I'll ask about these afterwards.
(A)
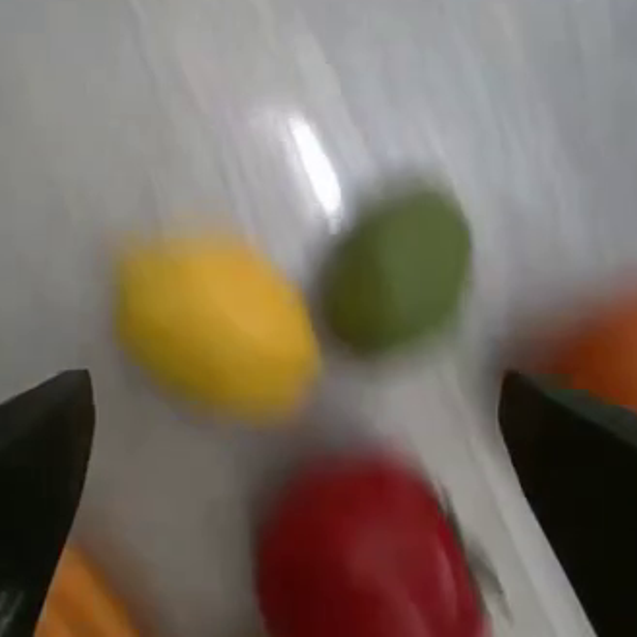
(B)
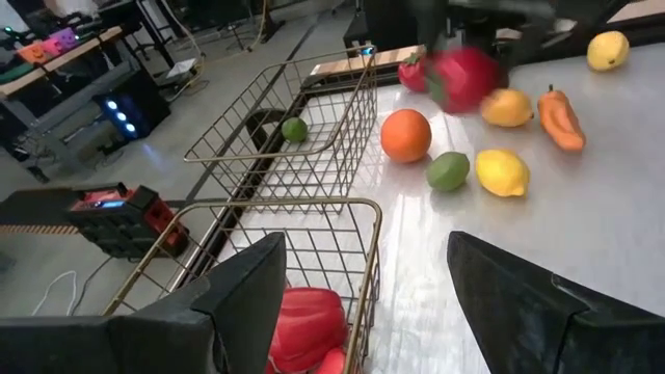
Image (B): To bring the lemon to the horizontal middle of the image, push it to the left.
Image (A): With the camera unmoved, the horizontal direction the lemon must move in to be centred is right.
